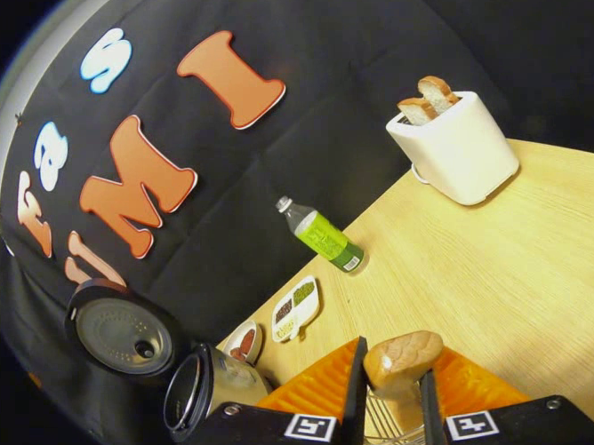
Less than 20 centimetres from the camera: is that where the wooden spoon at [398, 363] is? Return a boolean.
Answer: true
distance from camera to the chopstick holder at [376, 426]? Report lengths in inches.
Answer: 9.3 inches
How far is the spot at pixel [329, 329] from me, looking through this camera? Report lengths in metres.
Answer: 0.478 metres
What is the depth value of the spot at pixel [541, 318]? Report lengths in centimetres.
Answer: 18.4 centimetres
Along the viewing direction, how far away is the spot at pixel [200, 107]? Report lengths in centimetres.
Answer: 65.9 centimetres
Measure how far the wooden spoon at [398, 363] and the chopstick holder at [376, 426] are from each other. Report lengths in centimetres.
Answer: 24.0 centimetres
